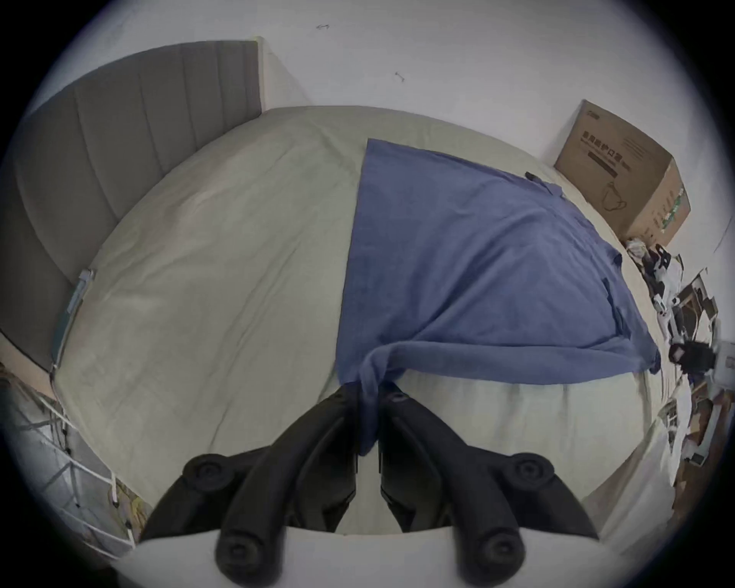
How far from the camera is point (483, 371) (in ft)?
0.469

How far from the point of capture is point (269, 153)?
0.324 metres

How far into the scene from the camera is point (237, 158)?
1.038 feet

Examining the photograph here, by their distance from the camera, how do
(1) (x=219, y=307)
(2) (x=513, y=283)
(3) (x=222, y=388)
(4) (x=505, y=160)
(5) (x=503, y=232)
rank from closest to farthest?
(3) (x=222, y=388) → (1) (x=219, y=307) → (2) (x=513, y=283) → (5) (x=503, y=232) → (4) (x=505, y=160)

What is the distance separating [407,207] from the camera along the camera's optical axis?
248mm

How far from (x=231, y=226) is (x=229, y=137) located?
48.9 cm

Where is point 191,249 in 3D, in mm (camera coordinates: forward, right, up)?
(184, -192, 50)

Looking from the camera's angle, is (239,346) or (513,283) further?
(513,283)

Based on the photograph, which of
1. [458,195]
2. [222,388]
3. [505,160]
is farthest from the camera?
[505,160]

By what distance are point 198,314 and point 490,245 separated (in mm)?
304

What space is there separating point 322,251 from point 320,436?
16.1 cm

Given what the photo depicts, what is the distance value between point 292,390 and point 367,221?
6.98 inches

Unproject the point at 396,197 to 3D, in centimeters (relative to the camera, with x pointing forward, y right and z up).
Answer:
(25.7, 3.6, 12.3)

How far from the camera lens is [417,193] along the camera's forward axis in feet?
0.884

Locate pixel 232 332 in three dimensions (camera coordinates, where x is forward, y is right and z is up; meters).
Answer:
(0.144, -0.103, -0.028)

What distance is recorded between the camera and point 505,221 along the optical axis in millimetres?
257

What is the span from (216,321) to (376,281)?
0.450ft

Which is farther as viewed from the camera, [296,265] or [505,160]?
[505,160]

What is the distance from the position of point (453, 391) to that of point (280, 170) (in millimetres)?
359

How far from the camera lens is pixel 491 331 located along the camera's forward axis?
0.530 feet

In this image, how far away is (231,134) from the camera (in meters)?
0.439

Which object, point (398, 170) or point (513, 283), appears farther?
point (398, 170)

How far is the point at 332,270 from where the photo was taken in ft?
0.604
